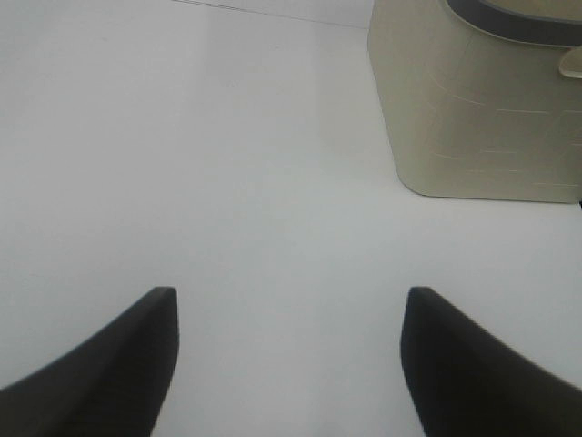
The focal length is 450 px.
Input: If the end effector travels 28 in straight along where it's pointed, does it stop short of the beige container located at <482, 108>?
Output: no
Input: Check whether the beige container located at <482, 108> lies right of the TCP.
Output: yes
